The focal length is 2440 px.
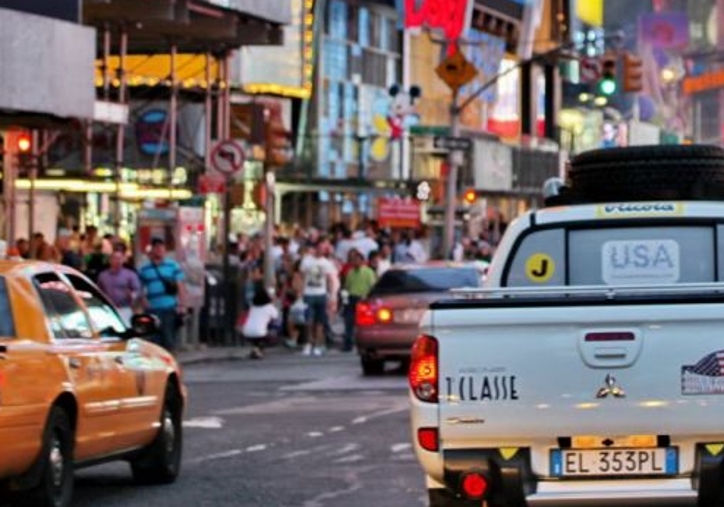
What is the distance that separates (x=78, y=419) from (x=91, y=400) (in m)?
0.28

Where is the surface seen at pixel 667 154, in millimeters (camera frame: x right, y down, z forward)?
(2206, -714, 17593)

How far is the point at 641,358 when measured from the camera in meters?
10.4

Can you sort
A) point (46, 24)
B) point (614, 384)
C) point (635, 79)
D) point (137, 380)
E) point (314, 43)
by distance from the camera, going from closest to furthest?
point (614, 384), point (137, 380), point (46, 24), point (635, 79), point (314, 43)

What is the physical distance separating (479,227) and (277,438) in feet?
176

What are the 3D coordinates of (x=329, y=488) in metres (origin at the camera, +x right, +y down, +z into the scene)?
(-0.22, 1.60, 16.60)

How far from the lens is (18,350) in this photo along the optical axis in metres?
14.1

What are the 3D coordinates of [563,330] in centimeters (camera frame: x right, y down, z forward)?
(86, 33, 1046)

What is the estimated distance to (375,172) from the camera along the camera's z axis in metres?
72.6

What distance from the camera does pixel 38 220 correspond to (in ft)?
142

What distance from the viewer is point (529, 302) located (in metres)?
10.6

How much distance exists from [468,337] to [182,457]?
29.9ft

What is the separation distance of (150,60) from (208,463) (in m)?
35.4

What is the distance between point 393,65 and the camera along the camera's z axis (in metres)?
78.7

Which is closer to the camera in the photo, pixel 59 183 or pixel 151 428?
pixel 151 428

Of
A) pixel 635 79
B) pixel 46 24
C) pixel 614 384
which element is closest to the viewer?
pixel 614 384

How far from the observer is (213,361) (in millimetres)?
36615

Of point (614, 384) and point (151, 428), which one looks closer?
point (614, 384)

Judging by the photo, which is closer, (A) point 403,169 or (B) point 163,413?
(B) point 163,413

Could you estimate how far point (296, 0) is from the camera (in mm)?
60490

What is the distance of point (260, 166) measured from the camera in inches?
2347

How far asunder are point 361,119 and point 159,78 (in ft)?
72.9

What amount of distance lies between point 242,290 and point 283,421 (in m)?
17.7
